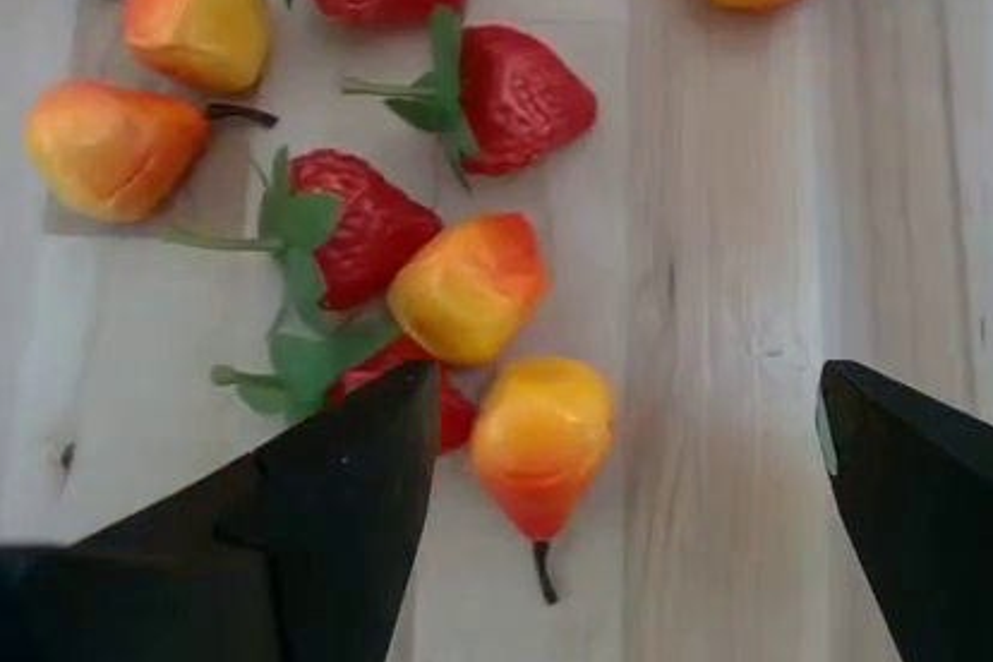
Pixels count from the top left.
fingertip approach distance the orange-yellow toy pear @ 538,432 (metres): 0.029
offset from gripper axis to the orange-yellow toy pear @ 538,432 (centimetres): 1.4 to the left and 2.6 down
